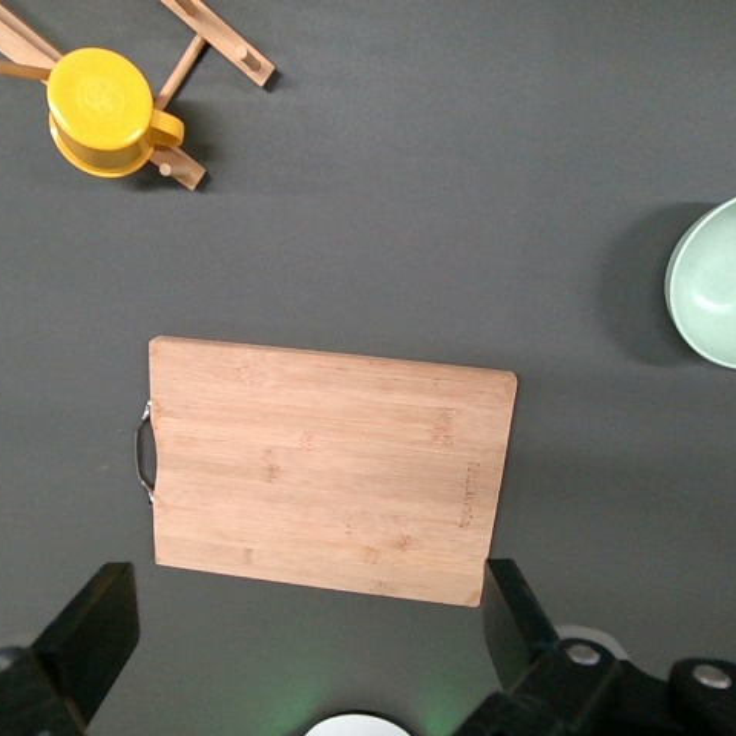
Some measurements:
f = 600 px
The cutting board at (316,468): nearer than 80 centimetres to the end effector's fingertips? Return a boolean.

True

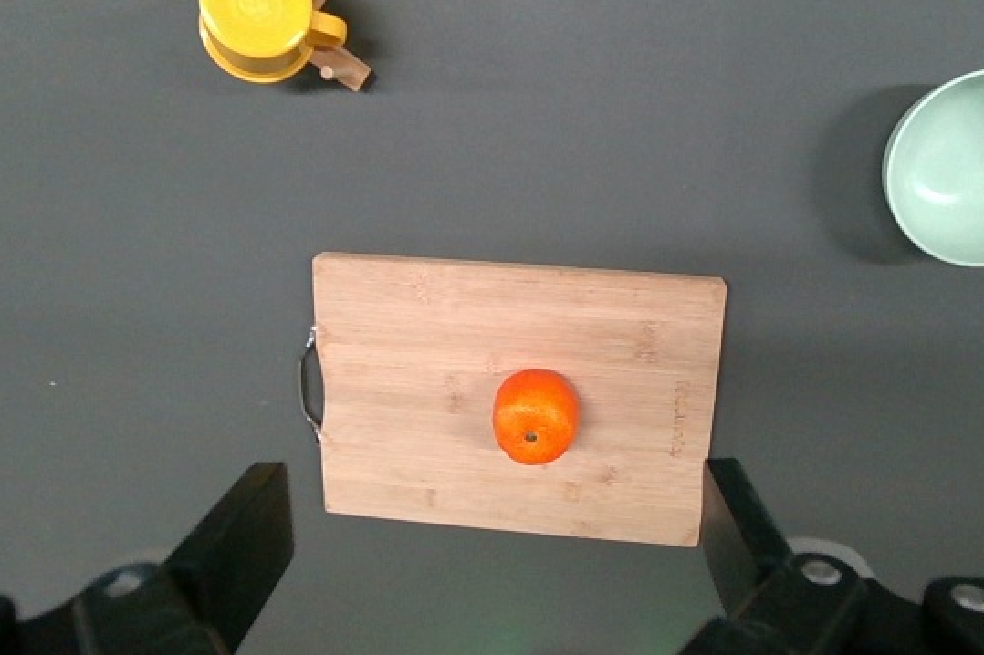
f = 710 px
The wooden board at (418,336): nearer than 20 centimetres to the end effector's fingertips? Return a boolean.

False

